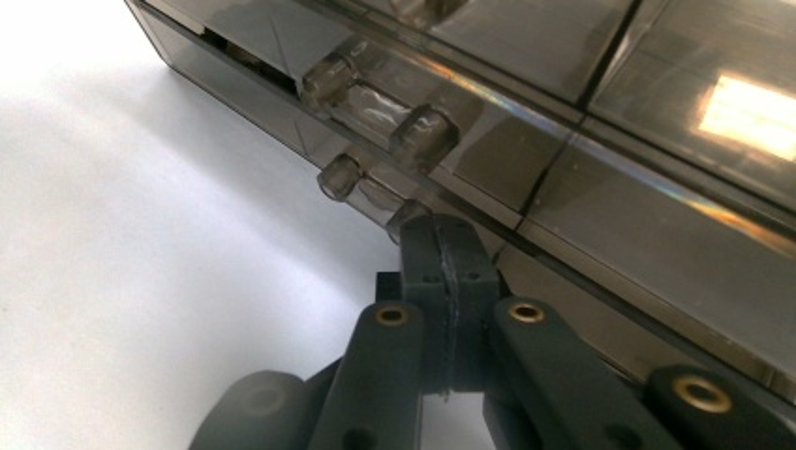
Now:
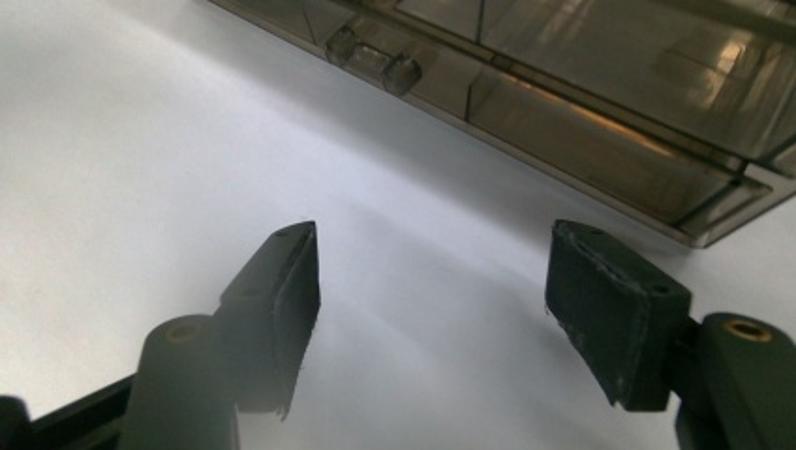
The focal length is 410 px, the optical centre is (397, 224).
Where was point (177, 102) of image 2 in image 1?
[140, 206]
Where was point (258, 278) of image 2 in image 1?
on the gripper
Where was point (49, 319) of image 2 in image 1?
out of view
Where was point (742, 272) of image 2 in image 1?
out of view
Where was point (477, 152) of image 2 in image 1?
hidden
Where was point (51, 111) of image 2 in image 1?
out of view
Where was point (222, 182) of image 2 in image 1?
[185, 322]
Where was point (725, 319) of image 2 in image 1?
on the gripper
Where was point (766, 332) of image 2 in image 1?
on the gripper
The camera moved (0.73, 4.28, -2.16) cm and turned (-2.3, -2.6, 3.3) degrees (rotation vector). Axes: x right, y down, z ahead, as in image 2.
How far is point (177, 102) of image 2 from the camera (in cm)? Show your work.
Match in image 1: (140, 206)
Lens distortion: small
Corrected for the turn = (140, 206) rotated by (2.3, 2.6, -3.3) degrees = (164, 204)
Shift in y = 204 - 102 = 102 px
Pixels from centre = 204 - 224 = -20 px
Depth = (focal length * move down - pixels from centre * move ahead) / shift = (410 * 4.28 - (-20) * (-2.16)) / 102 = (1754.8 - 43.2) / 102 = 1711.6 / 102 = 16.8 cm
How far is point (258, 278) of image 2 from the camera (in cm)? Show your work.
Match in image 1: it moves with the camera, so can't triangulate
Depth by eye ≈ 7.3 cm
